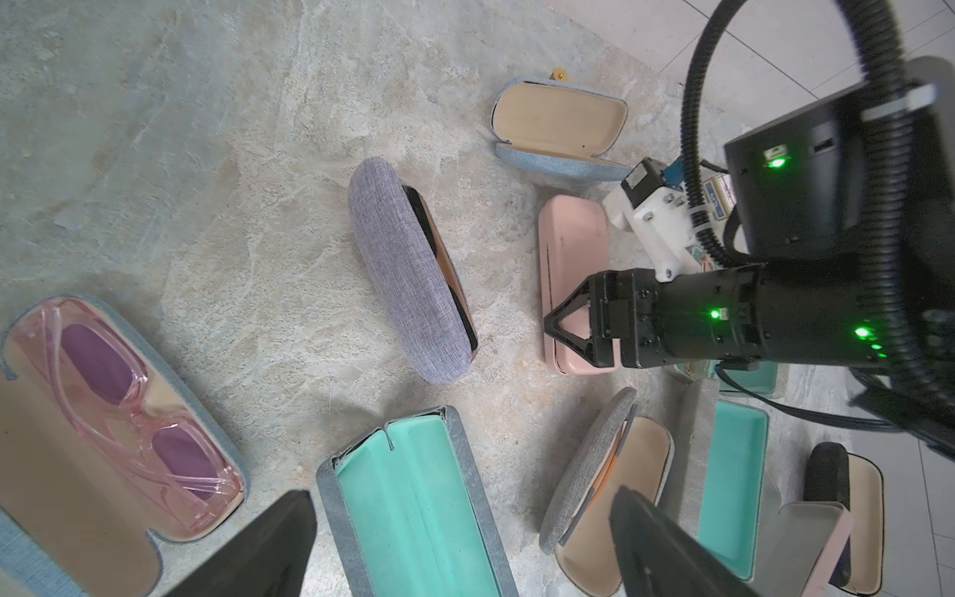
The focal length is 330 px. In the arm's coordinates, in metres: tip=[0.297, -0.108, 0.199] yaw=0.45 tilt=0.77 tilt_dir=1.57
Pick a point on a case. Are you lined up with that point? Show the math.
Case: pixel (555, 123)
Going straight down, the gripper lands at: (376, 429)
Offset right in the picture ≈ 0.171 m
Offset up in the picture ≈ 0.287 m
Picture right, in the arm's axes = (cos(yaw), sin(yaw)) = (cos(0.45), sin(0.45)) = (0.900, 0.435)
Picture up, in the arm's axes = (-sin(yaw), cos(yaw)) = (-0.435, 0.900)
Move = offset right × picture right + offset up × picture up = 0.171 × (0.900, 0.435) + 0.287 × (-0.435, 0.900) = (0.029, 0.333) m
Goal = tip + move = (0.297, -0.108) + (0.029, 0.333) = (0.326, 0.225) m
Distance to move = √(0.029² + 0.333²) = 0.334 m
Lined up (within 0.02 m)? 0.334 ≥ 0.02, so no
